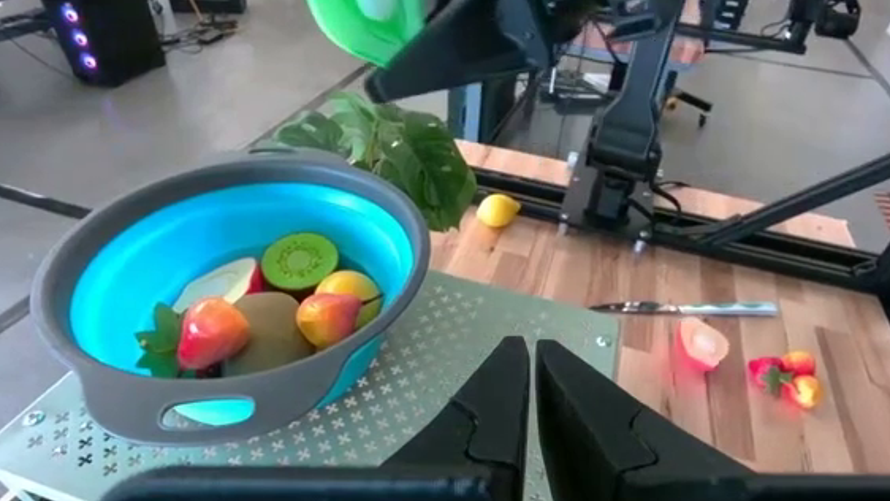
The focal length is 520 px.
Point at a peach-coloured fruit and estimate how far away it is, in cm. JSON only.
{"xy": [216, 325], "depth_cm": 24.8}
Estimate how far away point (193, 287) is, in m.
0.333
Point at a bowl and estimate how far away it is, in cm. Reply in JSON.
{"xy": [205, 217], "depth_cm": 34.0}
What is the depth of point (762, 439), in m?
0.483
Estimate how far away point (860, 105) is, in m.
3.473
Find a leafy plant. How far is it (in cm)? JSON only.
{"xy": [391, 140], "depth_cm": 42.7}
